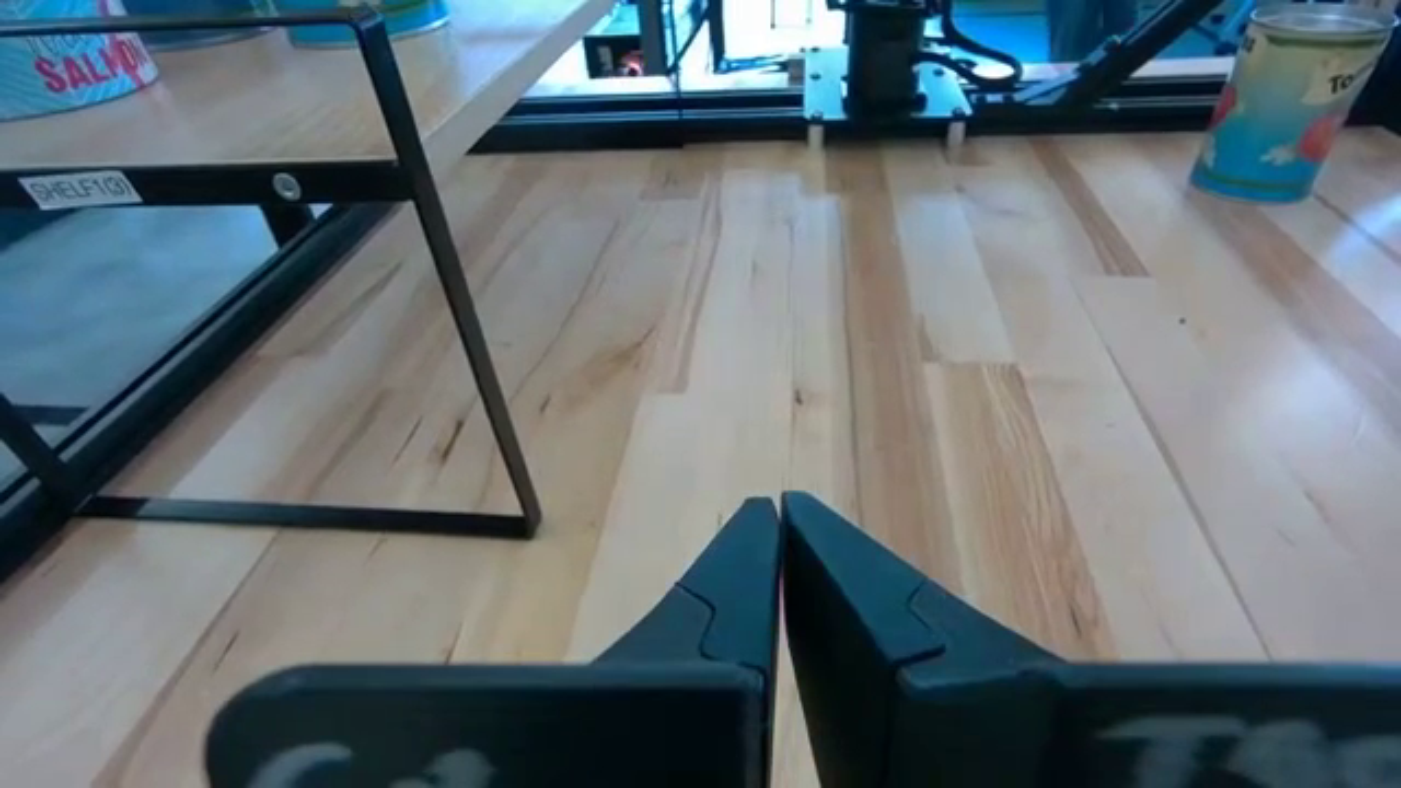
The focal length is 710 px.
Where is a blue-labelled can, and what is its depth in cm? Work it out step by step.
Position in the image: (1292, 99)
Edges: (1233, 68), (1343, 123)
Size in pixels = √((1343 − 1233)² + (123 − 68)²) = 123 px
True size ≈ 6.7 cm
Distance = focal length × true size ÷ size in pixels = 710 × 6.7 ÷ 123 = 38.7 cm
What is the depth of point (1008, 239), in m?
0.421
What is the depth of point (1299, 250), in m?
0.395
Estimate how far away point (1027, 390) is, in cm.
31.7
